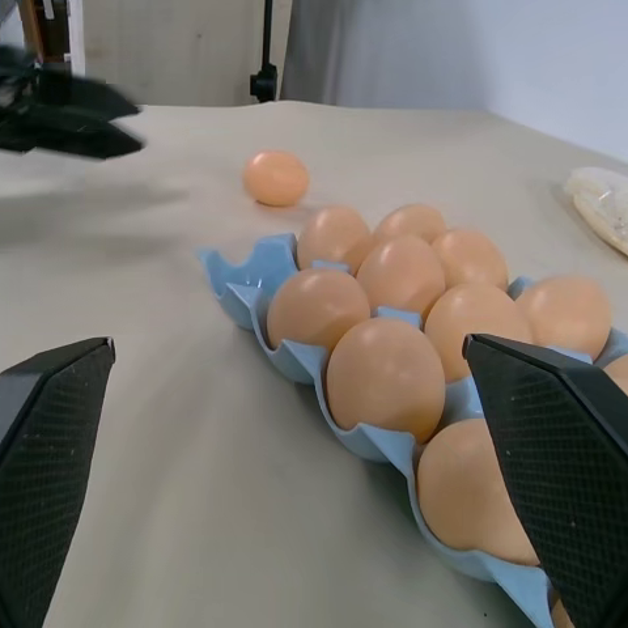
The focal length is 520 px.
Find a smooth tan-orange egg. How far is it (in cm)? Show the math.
Pixel: (275, 177)
Edge pixels: (244, 178), (309, 178)
Span in the image = 309 - 244 = 65 px
True span ≈ 4.9 cm
Distance = focal length * true span / span in the image = 520 * 4.9 / 65 = 39.2 cm
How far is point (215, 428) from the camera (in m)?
0.204
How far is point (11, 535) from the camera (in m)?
0.062
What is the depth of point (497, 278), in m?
0.256
